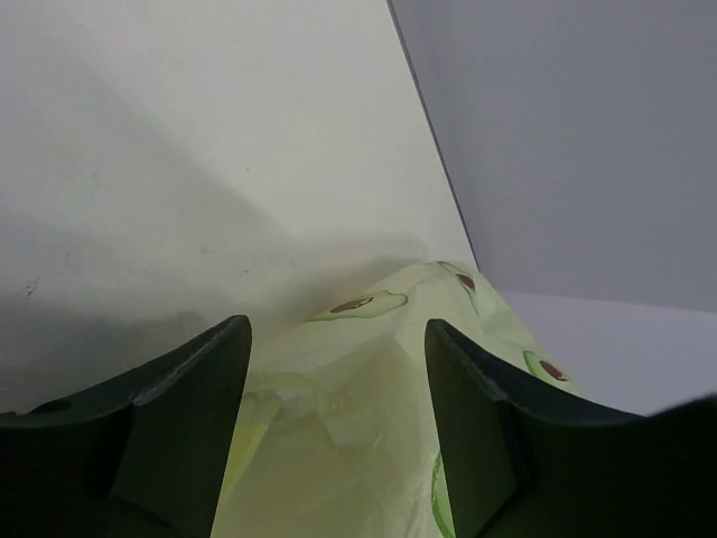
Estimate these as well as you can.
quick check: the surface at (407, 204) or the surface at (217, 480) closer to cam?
The surface at (217, 480).

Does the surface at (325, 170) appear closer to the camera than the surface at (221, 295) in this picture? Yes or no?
No.

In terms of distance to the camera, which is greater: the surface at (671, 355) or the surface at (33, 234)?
The surface at (671, 355).

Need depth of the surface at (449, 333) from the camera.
124 mm.

